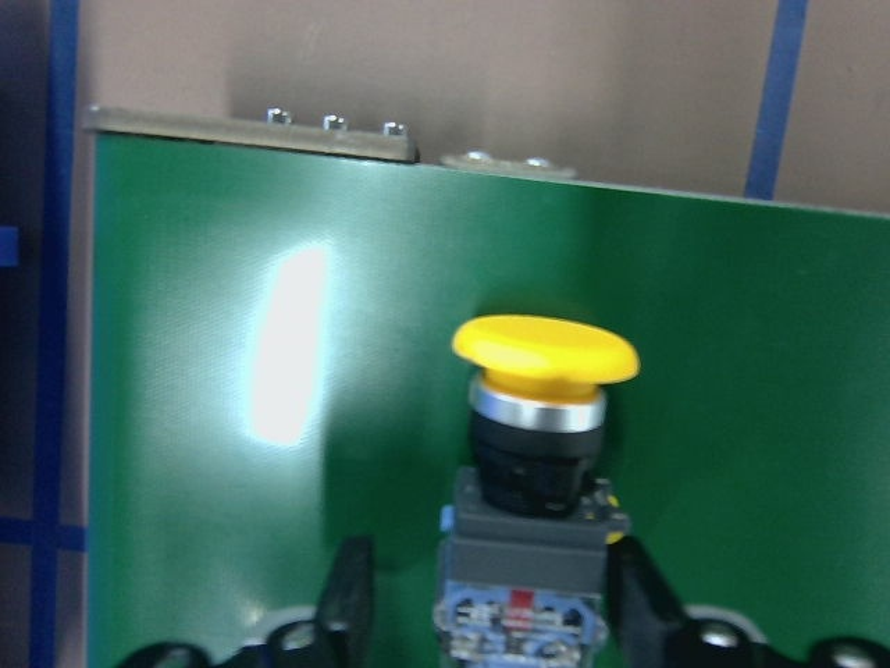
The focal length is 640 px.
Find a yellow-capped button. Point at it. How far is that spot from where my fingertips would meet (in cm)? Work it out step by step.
Where the fingertips would meet: at (498, 568), depth ~ 16.0 cm
Yellow-capped button: at (538, 358), depth ~ 13.9 cm
Forward = object depth - fingertip depth = 13.9 - 16.0 = -2.1 cm
Right of the fingertips ~ 0.7 cm
Down from the fingertips ~ -5.3 cm
Distance = sqrt(forward**2 + right**2 + down**2) = sqrt((-2.1)**2 + 0.7**2 + (-5.3)**2) = 5.7 cm
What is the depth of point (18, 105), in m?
0.221
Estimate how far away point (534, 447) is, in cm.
14.0
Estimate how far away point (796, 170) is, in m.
0.219
